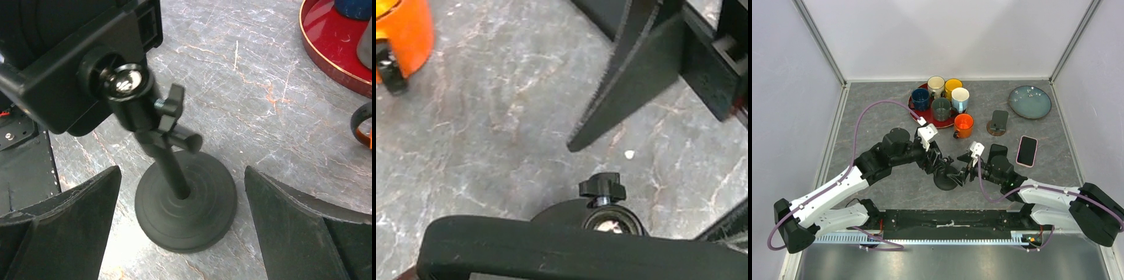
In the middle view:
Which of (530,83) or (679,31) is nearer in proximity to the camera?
(679,31)

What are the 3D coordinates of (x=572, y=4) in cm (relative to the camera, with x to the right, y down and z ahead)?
(1.0, -11.8, 43.9)

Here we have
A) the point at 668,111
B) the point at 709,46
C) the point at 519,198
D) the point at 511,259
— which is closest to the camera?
the point at 511,259

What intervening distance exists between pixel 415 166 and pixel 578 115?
0.13m

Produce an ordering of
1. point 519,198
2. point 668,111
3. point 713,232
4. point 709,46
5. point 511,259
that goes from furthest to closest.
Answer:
1. point 668,111
2. point 519,198
3. point 709,46
4. point 713,232
5. point 511,259

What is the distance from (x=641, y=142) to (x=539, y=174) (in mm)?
87

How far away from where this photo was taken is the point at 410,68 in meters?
0.39

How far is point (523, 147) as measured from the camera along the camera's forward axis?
1.272 feet

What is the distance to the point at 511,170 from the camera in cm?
38.0

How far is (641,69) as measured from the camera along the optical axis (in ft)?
0.81

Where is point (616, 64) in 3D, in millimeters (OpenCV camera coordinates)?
(27, -36, 241)

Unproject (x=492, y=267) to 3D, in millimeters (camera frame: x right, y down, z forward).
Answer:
(-15, 27, 100)

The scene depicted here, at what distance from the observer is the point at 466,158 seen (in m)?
0.38

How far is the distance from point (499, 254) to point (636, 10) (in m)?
0.16

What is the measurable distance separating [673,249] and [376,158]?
0.32 m

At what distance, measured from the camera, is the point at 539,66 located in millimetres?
415

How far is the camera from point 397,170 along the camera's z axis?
0.38 meters

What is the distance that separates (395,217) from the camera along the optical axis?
0.36 metres

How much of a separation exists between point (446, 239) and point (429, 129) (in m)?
0.30

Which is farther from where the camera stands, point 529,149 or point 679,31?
point 529,149

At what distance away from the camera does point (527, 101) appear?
15.84 inches

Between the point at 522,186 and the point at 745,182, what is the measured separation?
182 mm

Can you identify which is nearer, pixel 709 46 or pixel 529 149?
pixel 709 46
